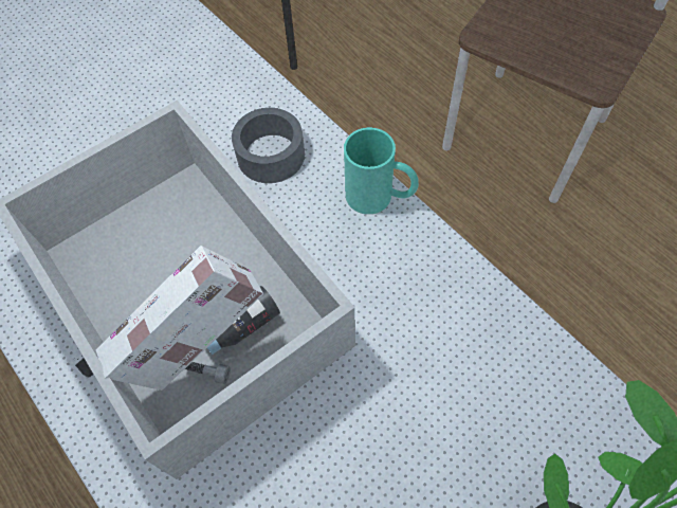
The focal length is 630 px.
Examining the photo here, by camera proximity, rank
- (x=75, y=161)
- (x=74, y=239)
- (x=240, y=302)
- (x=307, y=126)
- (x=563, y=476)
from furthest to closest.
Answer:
(x=307, y=126)
(x=74, y=239)
(x=75, y=161)
(x=240, y=302)
(x=563, y=476)

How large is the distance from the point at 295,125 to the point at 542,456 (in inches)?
21.23

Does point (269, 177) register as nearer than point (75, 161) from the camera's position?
No

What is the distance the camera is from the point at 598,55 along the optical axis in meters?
1.623

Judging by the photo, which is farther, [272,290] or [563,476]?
[272,290]

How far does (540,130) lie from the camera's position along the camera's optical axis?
209.1 cm

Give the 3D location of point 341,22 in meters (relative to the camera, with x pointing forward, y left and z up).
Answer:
(2.363, -0.010, 0.872)

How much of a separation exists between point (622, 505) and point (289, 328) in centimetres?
42.9

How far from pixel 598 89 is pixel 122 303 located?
128.7 centimetres

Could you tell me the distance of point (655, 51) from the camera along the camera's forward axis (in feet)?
7.370

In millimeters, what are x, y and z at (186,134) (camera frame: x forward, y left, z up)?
(850, 206, 161)

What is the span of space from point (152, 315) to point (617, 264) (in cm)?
157.3

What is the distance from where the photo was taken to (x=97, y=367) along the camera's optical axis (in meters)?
0.655

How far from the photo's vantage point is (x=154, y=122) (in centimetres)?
81.7

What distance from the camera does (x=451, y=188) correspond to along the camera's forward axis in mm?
1990

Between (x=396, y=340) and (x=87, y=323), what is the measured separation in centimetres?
38.0

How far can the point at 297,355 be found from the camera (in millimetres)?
673

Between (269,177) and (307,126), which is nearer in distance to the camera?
(269,177)

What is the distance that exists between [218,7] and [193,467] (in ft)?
6.894

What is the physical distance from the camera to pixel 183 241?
0.861 meters

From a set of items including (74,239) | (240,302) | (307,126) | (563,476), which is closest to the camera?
(563,476)

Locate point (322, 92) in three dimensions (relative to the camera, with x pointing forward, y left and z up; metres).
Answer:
(2.200, 0.058, 0.566)

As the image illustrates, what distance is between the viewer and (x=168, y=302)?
63.6 centimetres
